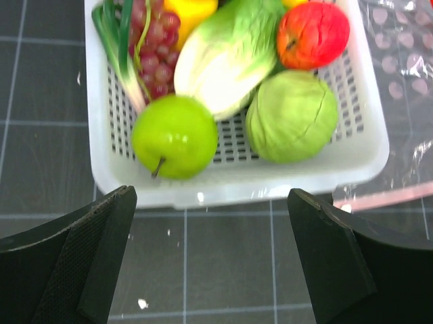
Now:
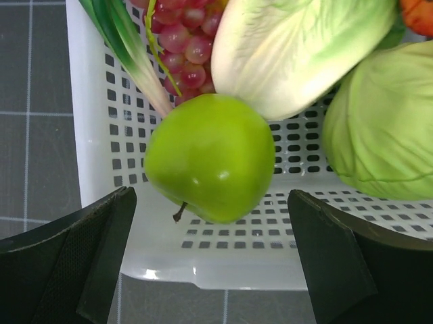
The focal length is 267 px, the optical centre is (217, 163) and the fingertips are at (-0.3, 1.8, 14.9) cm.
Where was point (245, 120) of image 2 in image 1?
[200, 109]
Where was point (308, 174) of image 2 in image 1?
[239, 161]
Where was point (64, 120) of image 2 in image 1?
[43, 127]
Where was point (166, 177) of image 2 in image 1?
[148, 145]
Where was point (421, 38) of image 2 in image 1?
[290, 71]
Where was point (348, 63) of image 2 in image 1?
[255, 81]
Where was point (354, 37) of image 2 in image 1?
[257, 68]
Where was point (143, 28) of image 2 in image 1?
[130, 56]
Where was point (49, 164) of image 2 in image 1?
[25, 164]
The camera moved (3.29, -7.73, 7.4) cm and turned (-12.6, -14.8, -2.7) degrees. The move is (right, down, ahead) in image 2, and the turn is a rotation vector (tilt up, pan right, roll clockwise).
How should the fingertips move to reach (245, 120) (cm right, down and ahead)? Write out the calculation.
In image 1: (200, 109)
Lens distortion: small
Without the rotation = (200, 109) rotated by (12.6, 14.8, 2.7) degrees = (276, 43)
Shift in y = 43 - 120 = -77 px
Pixels from centre = 43 - 163 = -120 px
Depth = (focal length * move down - pixels from centre * move ahead) / shift = (267 * (-7.73) - (-120) * 7.4) / (-77) = (-2063.91 - (-888)) / (-77) = -1175.91 / (-77) = 15.3 cm
Right of the camera = (x - centre x) * depth / focal length = (245 - 217) * 15.3 / 267 = 1.6 cm
Down from the camera = (y - centre y) * depth / focal length = (120 - 163) * 15.3 / 267 = -2.5 cm
Offset = (right, down, depth) - fingertips = (1.6, -2.5, 15.3) - (-0.3, 1.8, 14.9) = (1.9, -4.3, 0.4) cm
Between the fingers? no
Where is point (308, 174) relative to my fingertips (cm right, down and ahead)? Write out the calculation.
In image 1: (239, 161)
Lens distortion: small
Without the rotation = (239, 161) rotated by (12.6, 14.8, 2.7) degrees = (315, 102)
Shift in y = 102 - 174 = -72 px
Pixels from centre = 102 - 163 = -61 px
Depth = (focal length * move down - pixels from centre * move ahead) / shift = (267 * (-7.73) - (-61) * 7.4) / (-72) = (-2063.91 - (-451.4)) / (-72) = -1612.51 / (-72) = 22.4 cm
Right of the camera = (x - centre x) * depth / focal length = (308 - 217) * 22.4 / 267 = 7.6 cm
Down from the camera = (y - centre y) * depth / focal length = (174 - 163) * 22.4 / 267 = 0.9 cm
Offset = (right, down, depth) - fingertips = (7.6, 0.9, 22.4) - (-0.3, 1.8, 14.9) = (7.9, -0.9, 7.5) cm
Between the fingers? no
